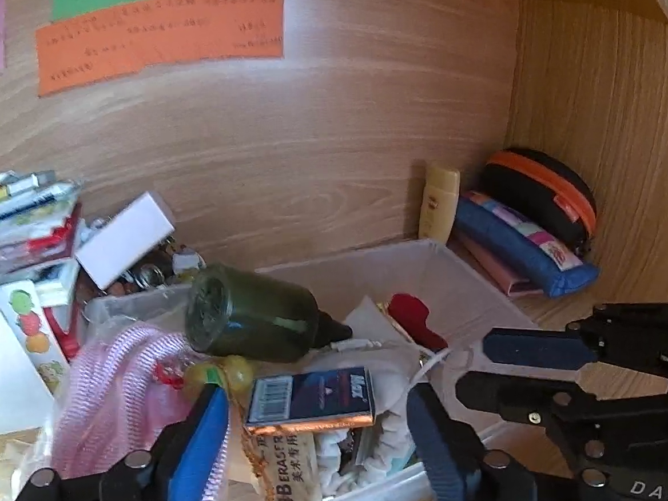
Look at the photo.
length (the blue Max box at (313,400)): 4.7 cm
